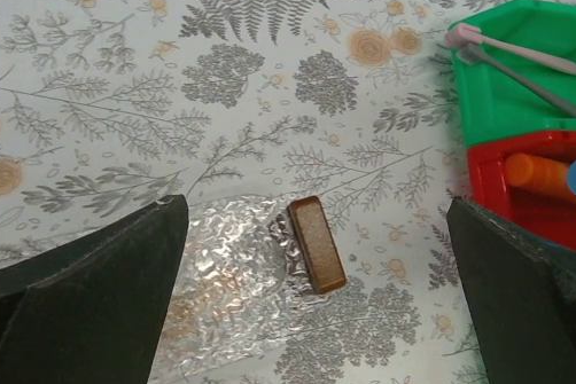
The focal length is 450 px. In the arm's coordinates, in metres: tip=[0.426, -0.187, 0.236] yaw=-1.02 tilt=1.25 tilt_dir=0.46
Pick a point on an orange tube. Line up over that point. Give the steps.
Orange tube: at (536, 174)
Going straight down, the gripper lands at: (247, 272)
Error right in the picture ≈ 0.215 m
Error up in the picture ≈ 0.075 m
Picture right, in the arm's axes = (cos(yaw), sin(yaw)) = (cos(-1.02), sin(-1.02)) = (0.523, -0.852)
Picture up, in the arm's axes = (-sin(yaw), cos(yaw)) = (0.852, 0.523)
Move = error right × picture right + error up × picture up = 0.215 × (0.523, -0.852) + 0.075 × (0.852, 0.523) = (0.176, -0.144) m
Goal = tip + move = (0.426, -0.187) + (0.176, -0.144) = (0.602, -0.331) m
Distance to move = √(0.176² + (-0.144)²) = 0.227 m
Lined up before the move (within 0.02 m)? 0.227 ≥ 0.02, so no
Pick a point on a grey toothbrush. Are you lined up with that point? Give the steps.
Grey toothbrush: at (471, 54)
Going straight down, the gripper lands at: (247, 272)
Error right in the picture ≈ 0.174 m
Error up in the picture ≈ 0.183 m
Picture right, in the arm's axes = (cos(yaw), sin(yaw)) = (cos(-1.02), sin(-1.02)) = (0.523, -0.852)
Picture up, in the arm's axes = (-sin(yaw), cos(yaw)) = (0.852, 0.523)
Move = error right × picture right + error up × picture up = 0.174 × (0.523, -0.852) + 0.183 × (0.852, 0.523) = (0.247, -0.053) m
Goal = tip + move = (0.426, -0.187) + (0.247, -0.053) = (0.673, -0.240) m
Distance to move = √(0.247² + (-0.053)²) = 0.253 m
Lined up (within 0.02 m)? 0.253 ≥ 0.02, so no
